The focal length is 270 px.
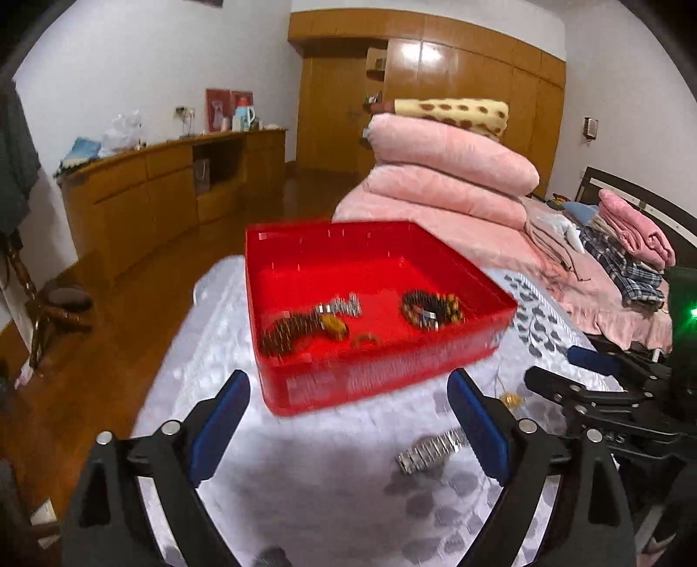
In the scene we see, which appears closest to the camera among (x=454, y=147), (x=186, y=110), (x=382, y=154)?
(x=454, y=147)

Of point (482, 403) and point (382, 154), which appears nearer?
point (482, 403)

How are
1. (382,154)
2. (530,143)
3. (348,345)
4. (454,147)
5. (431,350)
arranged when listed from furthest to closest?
1. (530,143)
2. (382,154)
3. (454,147)
4. (348,345)
5. (431,350)

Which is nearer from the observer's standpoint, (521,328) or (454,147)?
(521,328)

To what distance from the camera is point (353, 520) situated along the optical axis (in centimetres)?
12.8

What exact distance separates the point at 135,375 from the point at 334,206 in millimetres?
1888

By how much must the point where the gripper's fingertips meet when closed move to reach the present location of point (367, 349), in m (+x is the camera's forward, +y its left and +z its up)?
(0.039, -0.012, 0.001)

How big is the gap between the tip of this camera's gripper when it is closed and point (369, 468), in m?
0.094

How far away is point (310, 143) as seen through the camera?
3.395 meters

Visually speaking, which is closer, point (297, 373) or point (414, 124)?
point (297, 373)

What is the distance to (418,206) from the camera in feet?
2.868

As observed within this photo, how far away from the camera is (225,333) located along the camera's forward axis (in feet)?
0.831

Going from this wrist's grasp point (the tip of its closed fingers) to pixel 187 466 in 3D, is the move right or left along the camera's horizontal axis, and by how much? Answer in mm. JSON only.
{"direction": "left", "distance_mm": 45}

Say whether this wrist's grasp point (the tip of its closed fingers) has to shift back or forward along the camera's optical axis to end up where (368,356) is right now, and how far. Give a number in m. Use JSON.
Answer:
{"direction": "forward", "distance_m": 0.043}

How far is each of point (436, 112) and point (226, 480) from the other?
1.055m

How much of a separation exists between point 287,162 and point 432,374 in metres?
3.835

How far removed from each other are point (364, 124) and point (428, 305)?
3.627 m

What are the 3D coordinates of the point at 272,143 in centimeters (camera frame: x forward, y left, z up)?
(214.8, 71.7, 143.8)

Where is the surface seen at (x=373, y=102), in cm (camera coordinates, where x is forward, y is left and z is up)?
(272.5, -31.2, 245.0)

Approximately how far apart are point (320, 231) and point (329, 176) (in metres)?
3.150

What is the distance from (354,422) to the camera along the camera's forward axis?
19.3 cm

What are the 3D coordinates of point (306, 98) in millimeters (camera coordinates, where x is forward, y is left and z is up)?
(3016, 591, 2826)

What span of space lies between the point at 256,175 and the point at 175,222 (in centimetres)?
98.2

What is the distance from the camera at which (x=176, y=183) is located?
1.245m

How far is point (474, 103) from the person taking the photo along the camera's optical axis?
0.702 m

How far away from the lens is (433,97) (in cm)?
233.7

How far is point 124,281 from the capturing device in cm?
104.2
